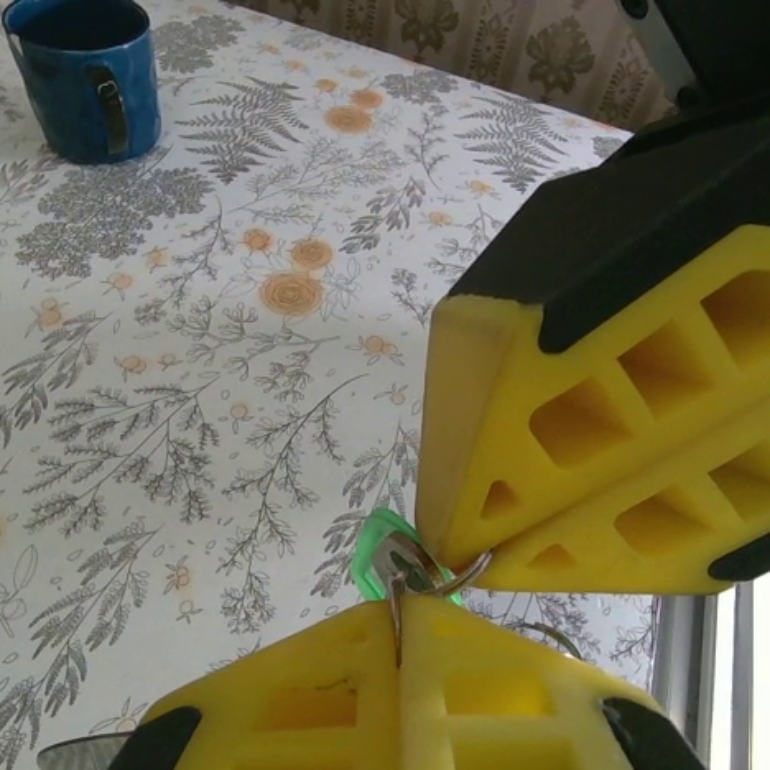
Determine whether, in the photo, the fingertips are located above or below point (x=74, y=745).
In the photo, the fingertips are above point (x=74, y=745).

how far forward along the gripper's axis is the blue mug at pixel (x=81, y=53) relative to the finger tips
Roughly 0.374m.

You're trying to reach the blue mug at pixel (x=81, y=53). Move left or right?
I'd say left.

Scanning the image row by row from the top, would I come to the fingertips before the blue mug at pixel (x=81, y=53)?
No.

